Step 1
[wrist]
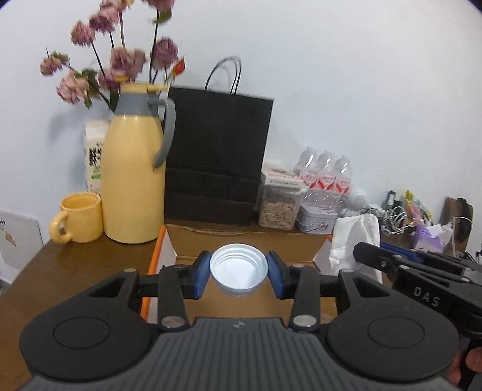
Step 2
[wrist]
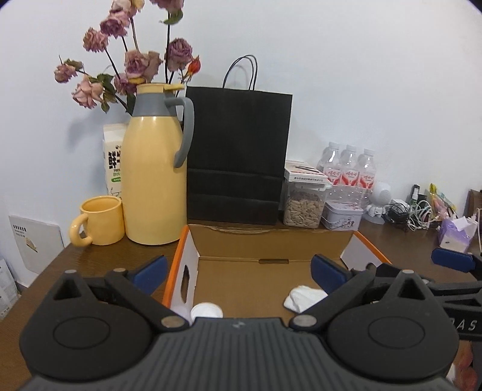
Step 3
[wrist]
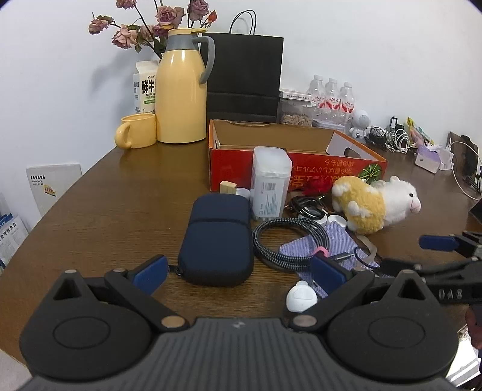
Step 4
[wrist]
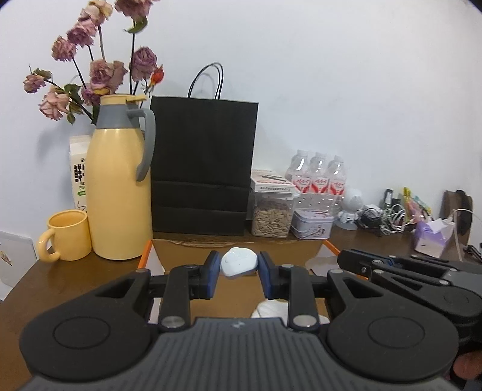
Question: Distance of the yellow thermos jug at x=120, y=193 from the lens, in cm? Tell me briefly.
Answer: Approximately 36.0 centimeters.

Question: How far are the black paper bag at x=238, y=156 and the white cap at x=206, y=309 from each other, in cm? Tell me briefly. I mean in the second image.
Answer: About 36.2 centimeters.

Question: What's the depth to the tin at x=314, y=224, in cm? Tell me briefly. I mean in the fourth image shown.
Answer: 57.5 centimeters.

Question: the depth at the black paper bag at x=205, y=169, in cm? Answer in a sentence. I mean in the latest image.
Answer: The camera is 51.8 centimeters from the black paper bag at x=205, y=169.

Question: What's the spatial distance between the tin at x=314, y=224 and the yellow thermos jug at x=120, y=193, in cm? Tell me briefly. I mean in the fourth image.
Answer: Straight line: 46.6 centimeters.

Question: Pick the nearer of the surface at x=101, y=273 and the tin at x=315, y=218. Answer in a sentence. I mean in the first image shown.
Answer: It looks like the surface at x=101, y=273 is nearer.

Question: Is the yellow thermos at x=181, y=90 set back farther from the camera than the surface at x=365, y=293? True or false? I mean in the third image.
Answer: True

